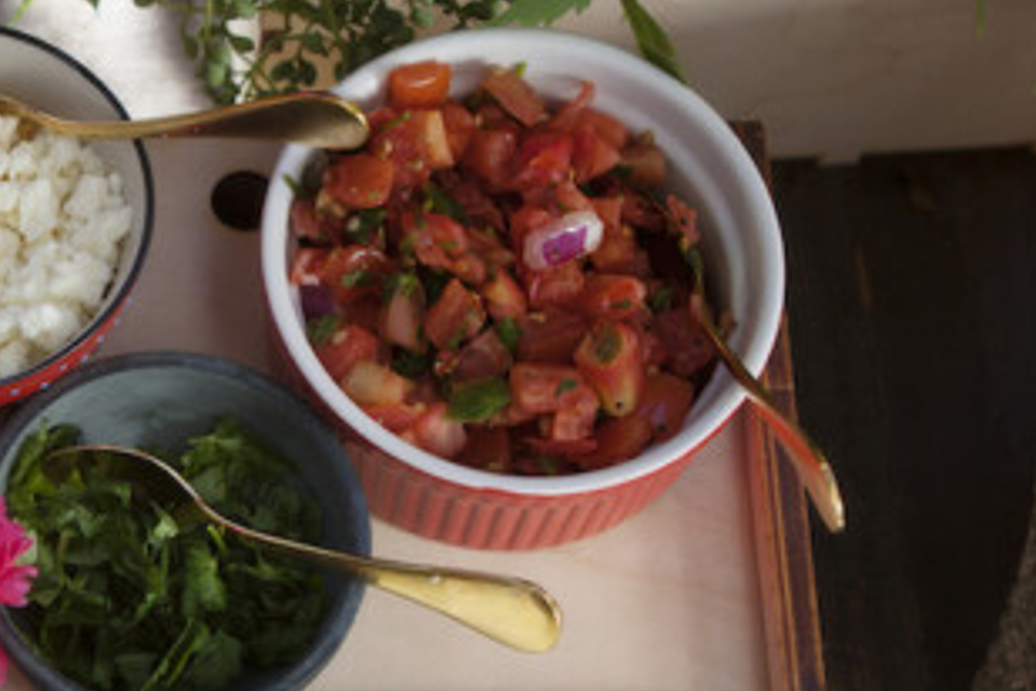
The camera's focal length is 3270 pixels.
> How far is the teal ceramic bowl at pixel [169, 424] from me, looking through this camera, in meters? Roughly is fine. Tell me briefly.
I'd estimate 0.96 m.
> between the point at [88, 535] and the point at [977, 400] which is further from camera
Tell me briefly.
The point at [977, 400], it's more distant.
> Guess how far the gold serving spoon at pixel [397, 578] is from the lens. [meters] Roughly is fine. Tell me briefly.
Maybe 0.89 m.
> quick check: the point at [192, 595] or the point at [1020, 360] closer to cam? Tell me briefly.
Pretty sure it's the point at [192, 595].
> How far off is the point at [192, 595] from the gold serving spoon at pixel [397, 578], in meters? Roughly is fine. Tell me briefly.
Approximately 0.06 m.
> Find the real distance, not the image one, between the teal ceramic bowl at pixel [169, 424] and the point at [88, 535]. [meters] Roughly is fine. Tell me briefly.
Looks like 0.05 m.
